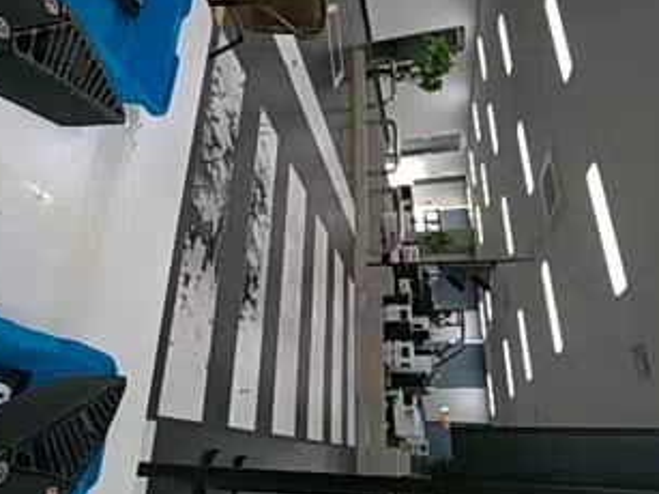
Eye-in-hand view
I'd like the distance from the camera to point x=599, y=172. Tell me briefly. -> Along the camera's viewing axis, point x=599, y=172 is 4.61 m out.
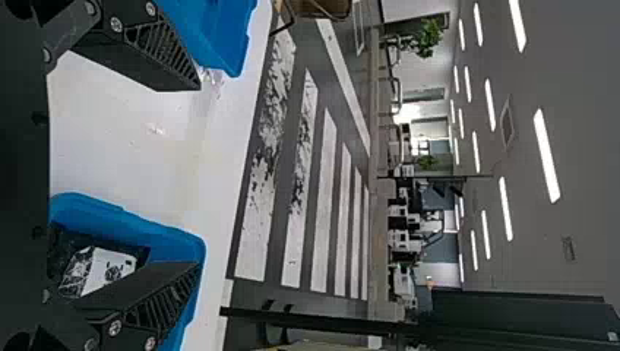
I'd like the distance from the camera to point x=494, y=142. Tell me briefly. -> Along the camera's viewing axis, point x=494, y=142 is 6.74 m out.
